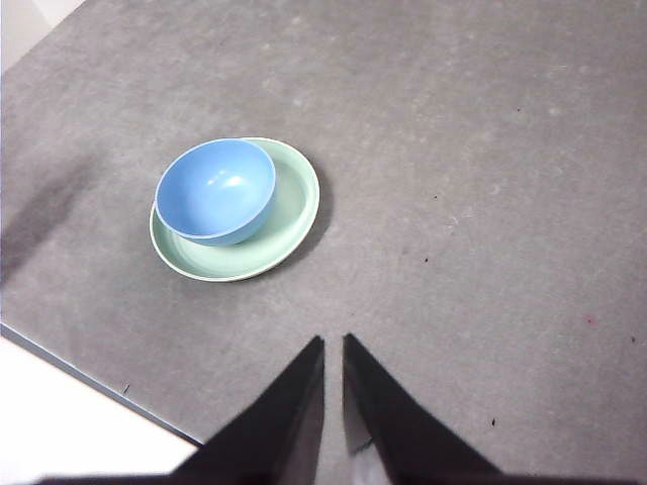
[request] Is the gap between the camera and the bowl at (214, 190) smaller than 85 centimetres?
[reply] Yes.
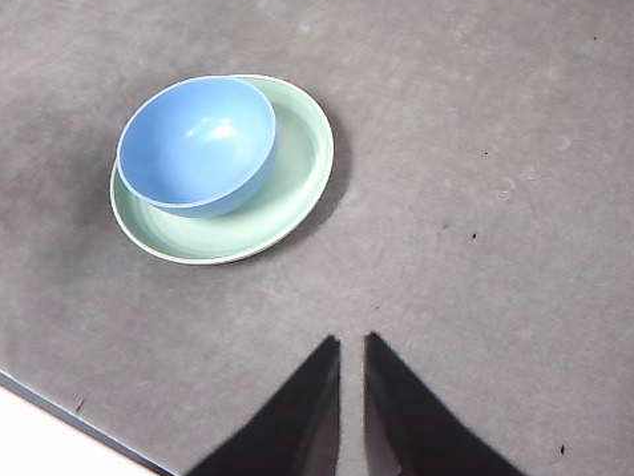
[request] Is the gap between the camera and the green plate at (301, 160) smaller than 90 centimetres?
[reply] Yes.
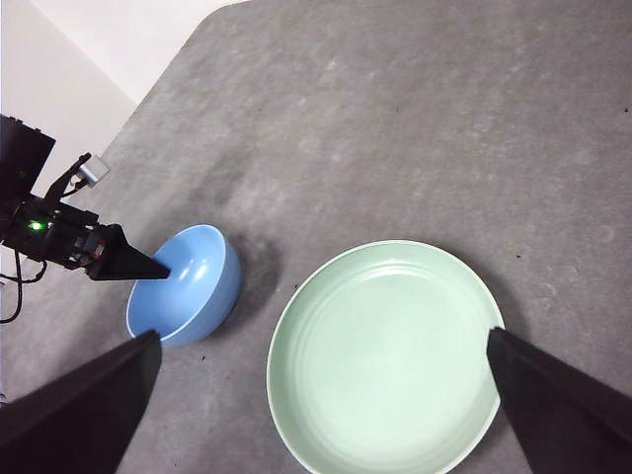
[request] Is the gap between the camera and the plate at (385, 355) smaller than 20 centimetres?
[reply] No.
